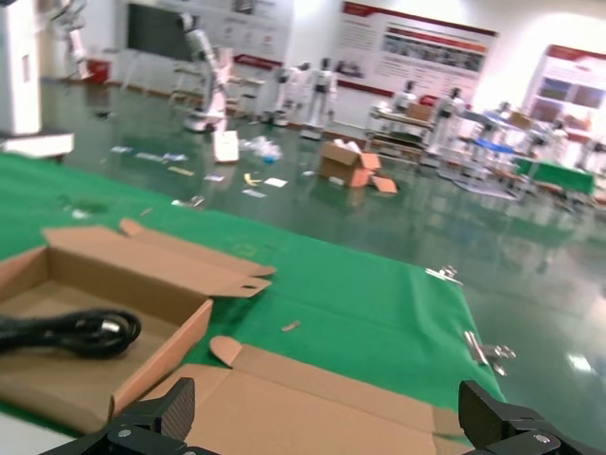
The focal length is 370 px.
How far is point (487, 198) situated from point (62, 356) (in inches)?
230.93

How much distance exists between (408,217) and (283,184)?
1355 mm

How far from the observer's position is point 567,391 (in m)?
1.839

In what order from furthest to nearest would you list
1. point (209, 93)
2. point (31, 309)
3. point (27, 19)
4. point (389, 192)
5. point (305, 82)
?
point (305, 82) → point (209, 93) → point (389, 192) → point (27, 19) → point (31, 309)

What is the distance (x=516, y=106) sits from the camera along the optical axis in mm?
5748

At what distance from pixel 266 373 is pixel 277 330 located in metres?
0.091

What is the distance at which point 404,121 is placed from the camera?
19.420 feet

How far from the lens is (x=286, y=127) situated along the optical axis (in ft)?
21.375

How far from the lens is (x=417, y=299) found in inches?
27.09

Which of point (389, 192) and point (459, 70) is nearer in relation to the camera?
point (389, 192)

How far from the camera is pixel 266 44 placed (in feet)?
20.545

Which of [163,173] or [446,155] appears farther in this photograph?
[446,155]

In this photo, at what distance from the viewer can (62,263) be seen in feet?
1.631

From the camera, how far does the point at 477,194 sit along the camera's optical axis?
218.41 inches

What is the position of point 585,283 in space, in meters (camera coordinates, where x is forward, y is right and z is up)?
(3.225, 2.468, -0.473)

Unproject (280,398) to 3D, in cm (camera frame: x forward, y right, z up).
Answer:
(40.2, -2.6, -18.3)

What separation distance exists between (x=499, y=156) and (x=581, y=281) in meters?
2.979

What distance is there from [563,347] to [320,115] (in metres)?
5.027

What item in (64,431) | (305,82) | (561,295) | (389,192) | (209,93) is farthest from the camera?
(305,82)

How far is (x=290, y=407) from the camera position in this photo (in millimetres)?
394

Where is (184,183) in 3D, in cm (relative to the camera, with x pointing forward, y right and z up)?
(333.9, -108.8, 42.0)

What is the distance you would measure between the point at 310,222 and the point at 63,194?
241.4 cm

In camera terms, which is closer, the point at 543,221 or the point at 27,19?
the point at 27,19
